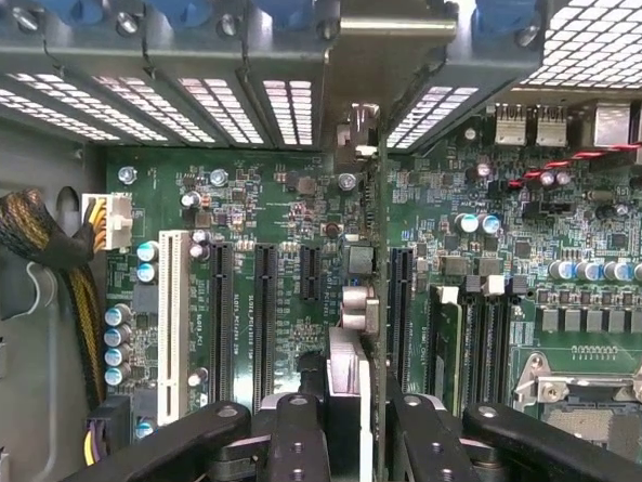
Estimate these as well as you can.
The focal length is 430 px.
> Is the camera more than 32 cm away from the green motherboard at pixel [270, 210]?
No
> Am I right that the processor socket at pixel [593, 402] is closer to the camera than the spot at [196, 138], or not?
No
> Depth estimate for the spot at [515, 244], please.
19.7 cm
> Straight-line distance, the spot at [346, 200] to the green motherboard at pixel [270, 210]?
3.5 cm
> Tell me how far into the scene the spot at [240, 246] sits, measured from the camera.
19.5 cm
